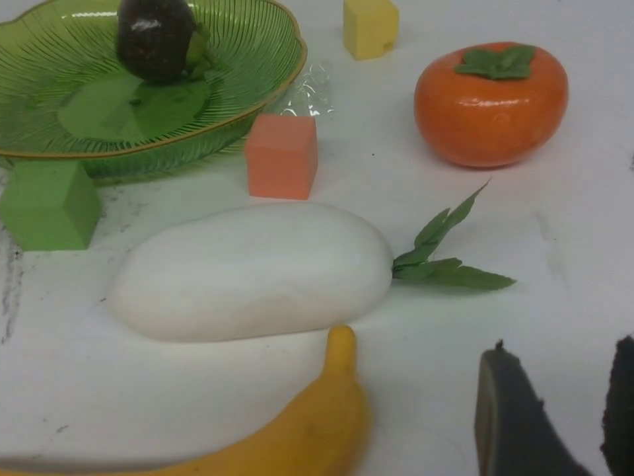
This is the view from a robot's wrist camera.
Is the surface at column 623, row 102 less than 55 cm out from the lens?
yes

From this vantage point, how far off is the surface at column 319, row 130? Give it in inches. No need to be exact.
16 in

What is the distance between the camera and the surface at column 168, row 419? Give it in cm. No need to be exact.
25 cm

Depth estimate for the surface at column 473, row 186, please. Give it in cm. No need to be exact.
36 cm

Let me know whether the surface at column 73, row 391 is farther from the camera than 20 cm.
yes

